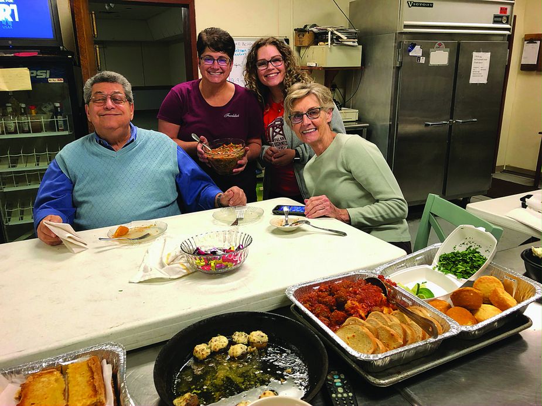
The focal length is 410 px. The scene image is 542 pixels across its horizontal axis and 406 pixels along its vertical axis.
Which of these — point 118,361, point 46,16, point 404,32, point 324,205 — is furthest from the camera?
point 404,32

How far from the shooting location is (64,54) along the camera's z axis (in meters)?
3.35

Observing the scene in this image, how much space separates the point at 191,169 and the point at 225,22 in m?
2.66

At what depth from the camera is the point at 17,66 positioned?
10.3ft

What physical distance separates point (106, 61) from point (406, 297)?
21.5 feet

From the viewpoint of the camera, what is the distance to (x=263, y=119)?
2.70 metres

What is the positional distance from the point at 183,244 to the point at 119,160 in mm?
783

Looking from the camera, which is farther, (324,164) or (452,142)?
(452,142)

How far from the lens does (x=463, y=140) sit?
15.5 ft

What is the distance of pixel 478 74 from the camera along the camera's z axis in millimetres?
4570

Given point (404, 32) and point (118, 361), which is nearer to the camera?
point (118, 361)

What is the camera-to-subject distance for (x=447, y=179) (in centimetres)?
480

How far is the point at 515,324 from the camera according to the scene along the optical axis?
3.86ft

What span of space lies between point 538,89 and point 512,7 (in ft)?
4.98

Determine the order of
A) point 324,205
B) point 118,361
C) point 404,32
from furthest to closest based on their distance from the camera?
point 404,32, point 324,205, point 118,361

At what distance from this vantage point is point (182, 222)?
1.86 meters

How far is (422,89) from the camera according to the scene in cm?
431

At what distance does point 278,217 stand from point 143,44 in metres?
5.81

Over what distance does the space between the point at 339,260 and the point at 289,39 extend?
12.2 feet

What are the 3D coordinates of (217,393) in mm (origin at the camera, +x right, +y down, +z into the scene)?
(-122, 433, 926)

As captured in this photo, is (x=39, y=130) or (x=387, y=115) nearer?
(x=39, y=130)

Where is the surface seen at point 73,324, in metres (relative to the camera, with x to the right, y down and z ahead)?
(-0.52, 0.32, 1.08)

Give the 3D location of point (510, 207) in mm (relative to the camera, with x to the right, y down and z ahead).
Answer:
(1295, 27, 2207)
